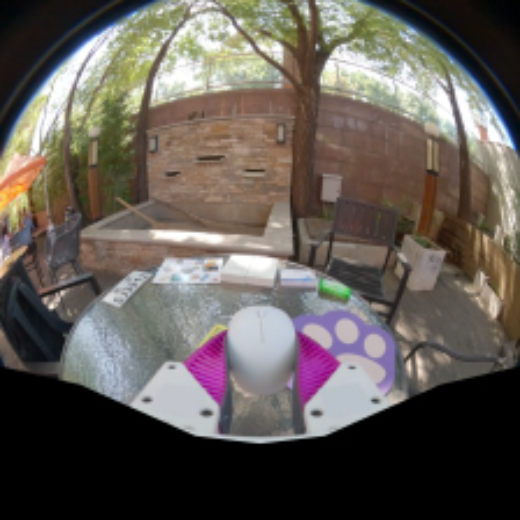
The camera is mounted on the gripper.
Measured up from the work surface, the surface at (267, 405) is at 0.0 centimetres.
